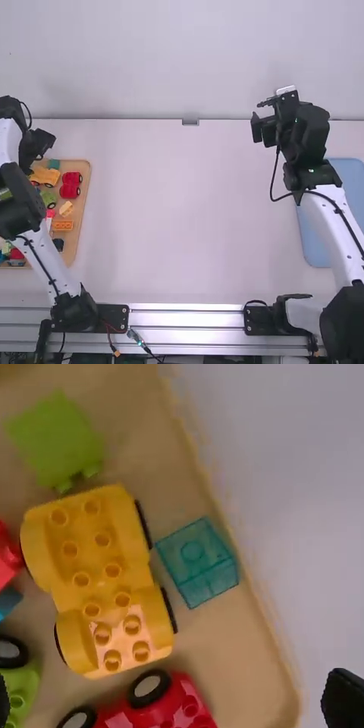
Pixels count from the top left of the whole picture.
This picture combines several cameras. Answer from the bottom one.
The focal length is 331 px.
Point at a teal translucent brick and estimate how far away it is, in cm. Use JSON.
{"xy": [199, 561], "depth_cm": 18.3}
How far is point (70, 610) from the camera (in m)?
0.16
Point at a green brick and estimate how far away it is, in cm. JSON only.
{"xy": [58, 438], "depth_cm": 15.4}
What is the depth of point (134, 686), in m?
0.20
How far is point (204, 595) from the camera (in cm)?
18.6
